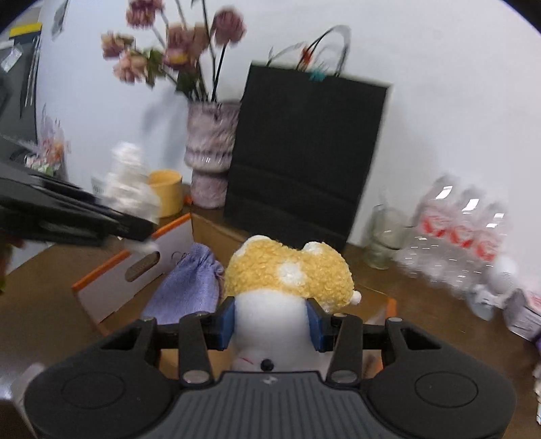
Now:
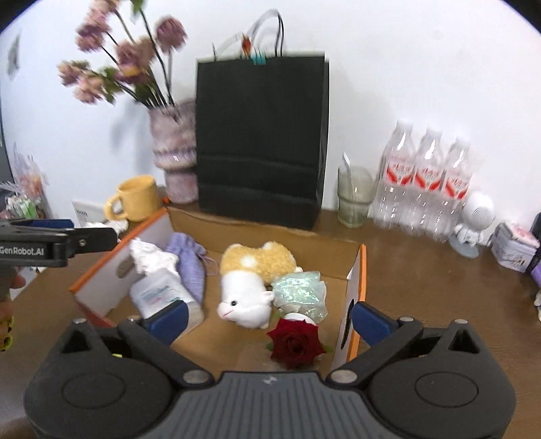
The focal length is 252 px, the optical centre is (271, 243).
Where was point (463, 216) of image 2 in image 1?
[486, 278]
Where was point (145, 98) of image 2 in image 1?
[187, 90]
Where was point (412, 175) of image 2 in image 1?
[448, 228]
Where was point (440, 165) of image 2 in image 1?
[475, 223]
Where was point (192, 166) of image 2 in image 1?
[224, 171]
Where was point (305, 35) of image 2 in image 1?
[367, 60]
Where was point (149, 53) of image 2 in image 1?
[201, 43]
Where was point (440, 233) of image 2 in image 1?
[459, 290]
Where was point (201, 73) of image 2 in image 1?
[251, 76]
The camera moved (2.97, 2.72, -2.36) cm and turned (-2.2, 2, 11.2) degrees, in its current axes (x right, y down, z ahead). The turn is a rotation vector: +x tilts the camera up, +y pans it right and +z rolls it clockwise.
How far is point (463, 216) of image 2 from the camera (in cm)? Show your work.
Match in image 1: (486, 278)
Lens distortion: too large to triangulate
Depth by eye ≈ 41.7 cm
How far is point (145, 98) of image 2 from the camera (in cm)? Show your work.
Match in image 1: (187, 90)
Lens distortion: too large to triangulate
Depth by eye ≈ 44.3 cm
